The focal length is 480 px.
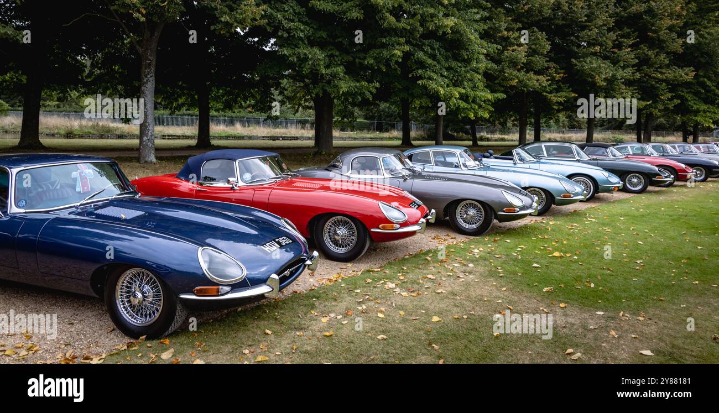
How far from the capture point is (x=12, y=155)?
5520 millimetres

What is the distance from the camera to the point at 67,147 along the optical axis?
22547mm

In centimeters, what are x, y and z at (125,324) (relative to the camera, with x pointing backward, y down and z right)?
(-433, 106, -210)

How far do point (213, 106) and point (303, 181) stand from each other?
4093 centimetres

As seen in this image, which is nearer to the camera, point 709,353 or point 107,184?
point 709,353

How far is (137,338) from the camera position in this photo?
4.33 m

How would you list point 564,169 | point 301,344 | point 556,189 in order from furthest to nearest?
point 564,169 → point 556,189 → point 301,344

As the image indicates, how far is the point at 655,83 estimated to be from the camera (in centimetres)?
3250

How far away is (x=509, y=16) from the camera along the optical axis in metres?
26.7

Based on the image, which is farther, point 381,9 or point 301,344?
point 381,9

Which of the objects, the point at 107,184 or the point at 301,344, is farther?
the point at 107,184

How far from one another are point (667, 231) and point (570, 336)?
6.53 metres

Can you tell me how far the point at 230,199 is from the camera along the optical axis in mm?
7414

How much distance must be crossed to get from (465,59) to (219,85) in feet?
42.5

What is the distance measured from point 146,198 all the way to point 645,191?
16.0 meters

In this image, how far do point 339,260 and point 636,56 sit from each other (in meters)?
33.6

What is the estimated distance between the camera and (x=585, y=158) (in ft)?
52.3

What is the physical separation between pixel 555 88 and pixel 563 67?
2.05 m

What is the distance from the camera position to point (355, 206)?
22.5 feet

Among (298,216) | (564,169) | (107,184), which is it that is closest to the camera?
(107,184)

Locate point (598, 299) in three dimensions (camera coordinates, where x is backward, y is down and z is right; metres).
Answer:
(-5.70, 1.10, 2.82)

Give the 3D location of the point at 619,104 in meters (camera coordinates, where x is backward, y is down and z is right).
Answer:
(-34.06, -7.17, 18.35)

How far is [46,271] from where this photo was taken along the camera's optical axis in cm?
455
